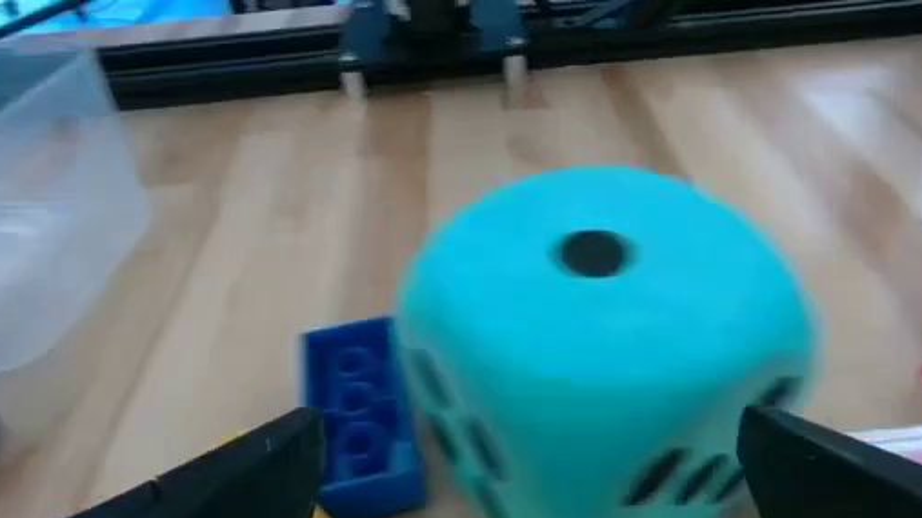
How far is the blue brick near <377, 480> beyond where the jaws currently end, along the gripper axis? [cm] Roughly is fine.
4 centimetres.
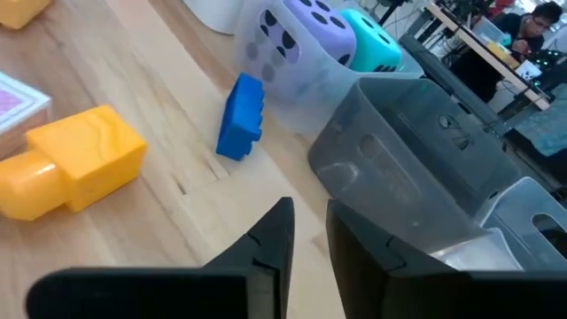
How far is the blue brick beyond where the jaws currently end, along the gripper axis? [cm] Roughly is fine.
10 centimetres.
